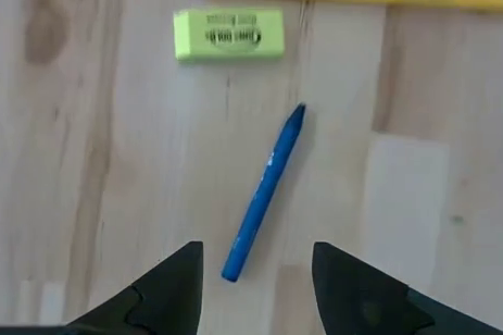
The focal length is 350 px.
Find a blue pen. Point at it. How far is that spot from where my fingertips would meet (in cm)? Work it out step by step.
Where the fingertips would meet: at (264, 260), depth ≈ 11.0 cm
Blue pen: at (276, 164), depth ≈ 16.1 cm
Ahead = object depth - fingertip depth = 16.1 - 11.0 = 5.1 cm
Right of the fingertips ≈ 1.0 cm
Down from the fingertips ≈ -3.5 cm
Distance = √(ahead² + right² + down²) = √(5.1² + 1.0² + (-3.5)²) = 6.3 cm
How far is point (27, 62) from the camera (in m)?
0.152
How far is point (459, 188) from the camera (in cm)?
18.1
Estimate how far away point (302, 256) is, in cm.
17.0
